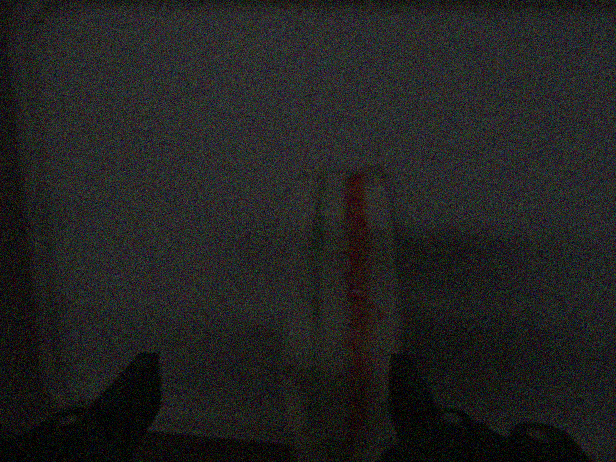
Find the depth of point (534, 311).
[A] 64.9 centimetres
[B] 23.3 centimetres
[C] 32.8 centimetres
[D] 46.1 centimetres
B
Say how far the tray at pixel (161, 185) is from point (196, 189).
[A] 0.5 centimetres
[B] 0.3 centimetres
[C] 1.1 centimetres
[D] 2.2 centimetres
D
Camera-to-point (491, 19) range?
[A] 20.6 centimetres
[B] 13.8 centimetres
A
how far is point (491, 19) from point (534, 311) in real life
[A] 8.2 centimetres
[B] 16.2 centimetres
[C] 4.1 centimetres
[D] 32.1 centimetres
B
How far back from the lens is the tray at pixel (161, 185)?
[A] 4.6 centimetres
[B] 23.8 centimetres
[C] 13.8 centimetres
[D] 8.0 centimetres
B
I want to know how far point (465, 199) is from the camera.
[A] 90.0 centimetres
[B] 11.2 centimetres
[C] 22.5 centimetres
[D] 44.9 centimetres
C
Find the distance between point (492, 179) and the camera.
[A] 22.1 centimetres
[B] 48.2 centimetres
A
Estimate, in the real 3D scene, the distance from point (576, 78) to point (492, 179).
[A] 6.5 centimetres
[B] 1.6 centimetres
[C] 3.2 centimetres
A
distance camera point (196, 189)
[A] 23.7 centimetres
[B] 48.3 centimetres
A
